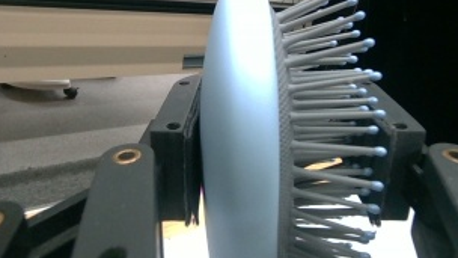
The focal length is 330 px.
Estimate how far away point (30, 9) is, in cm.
107.3
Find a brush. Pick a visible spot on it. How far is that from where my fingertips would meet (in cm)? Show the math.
Where the fingertips would meet: at (266, 103), depth ≈ 11.4 cm
Brush: at (261, 215), depth ≈ 7.0 cm
Forward = object depth − fingertip depth = 7.0 − 11.4 = -4.4 cm
Right of the fingertips ≈ -0.5 cm
Down from the fingertips ≈ 2.1 cm
Total distance = √(forward² + right² + down²) = √((-4.4)² + (-0.5)² + 2.1²) = 4.9 cm
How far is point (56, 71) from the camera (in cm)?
120.9
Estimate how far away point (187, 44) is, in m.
1.403
